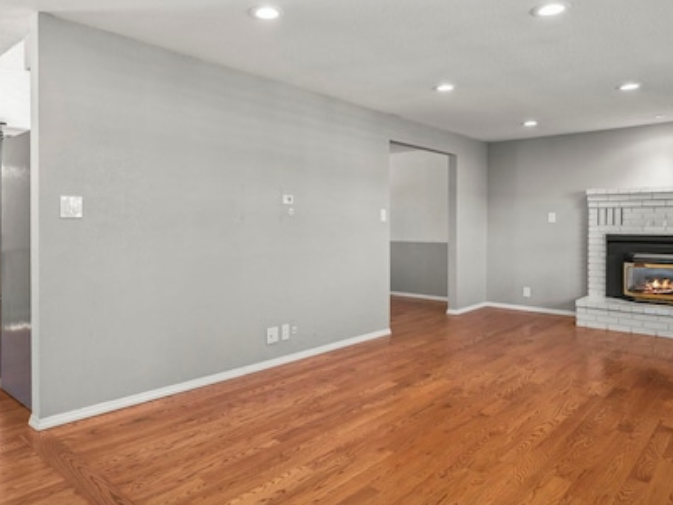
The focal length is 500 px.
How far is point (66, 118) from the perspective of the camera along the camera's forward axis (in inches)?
113

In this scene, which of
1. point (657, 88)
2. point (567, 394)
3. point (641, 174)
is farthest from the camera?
point (641, 174)

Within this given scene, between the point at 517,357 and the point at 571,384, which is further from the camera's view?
the point at 517,357

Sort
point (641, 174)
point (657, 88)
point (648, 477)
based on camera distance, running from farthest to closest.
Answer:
point (641, 174) → point (657, 88) → point (648, 477)

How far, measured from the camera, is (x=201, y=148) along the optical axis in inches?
142

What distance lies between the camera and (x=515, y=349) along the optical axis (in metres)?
5.05

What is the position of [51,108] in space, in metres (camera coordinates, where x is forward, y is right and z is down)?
(2.81, -1.69, -0.85)

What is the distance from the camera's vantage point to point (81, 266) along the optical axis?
9.84 feet

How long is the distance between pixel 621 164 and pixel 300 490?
5.92 m

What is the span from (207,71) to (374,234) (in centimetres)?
245

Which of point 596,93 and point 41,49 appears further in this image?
point 596,93

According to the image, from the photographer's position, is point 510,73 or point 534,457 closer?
point 534,457

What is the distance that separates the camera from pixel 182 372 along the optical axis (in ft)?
11.8

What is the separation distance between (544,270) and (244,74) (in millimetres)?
5069

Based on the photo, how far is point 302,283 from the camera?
4.49m

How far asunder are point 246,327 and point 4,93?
339 centimetres

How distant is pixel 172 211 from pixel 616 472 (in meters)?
2.96

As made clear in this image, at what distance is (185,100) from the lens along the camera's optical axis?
11.4 ft

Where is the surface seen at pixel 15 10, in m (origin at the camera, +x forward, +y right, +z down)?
(2.69, -1.85, -1.40)

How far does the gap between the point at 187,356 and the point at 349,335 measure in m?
1.88

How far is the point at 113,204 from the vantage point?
3.13 meters

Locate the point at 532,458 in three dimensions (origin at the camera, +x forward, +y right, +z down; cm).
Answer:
(275, 99, 105)

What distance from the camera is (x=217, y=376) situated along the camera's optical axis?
12.5ft
